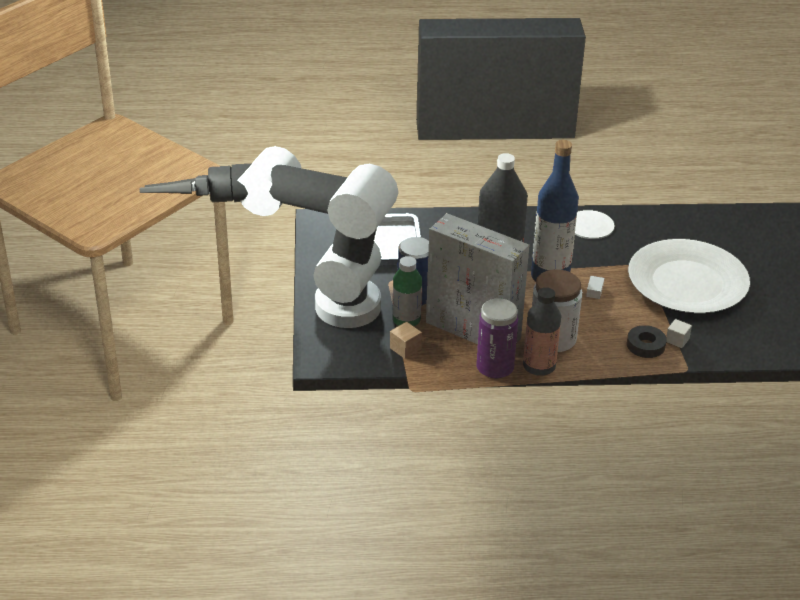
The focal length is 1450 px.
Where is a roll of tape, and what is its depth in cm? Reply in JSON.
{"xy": [646, 347], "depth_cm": 263.9}
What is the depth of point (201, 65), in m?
4.76
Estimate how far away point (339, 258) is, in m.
2.62
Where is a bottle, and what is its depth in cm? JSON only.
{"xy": [556, 216], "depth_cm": 270.2}
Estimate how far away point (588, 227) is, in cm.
295.5
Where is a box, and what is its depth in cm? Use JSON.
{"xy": [472, 275], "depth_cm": 258.0}
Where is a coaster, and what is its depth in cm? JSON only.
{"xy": [593, 225], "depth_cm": 296.1}
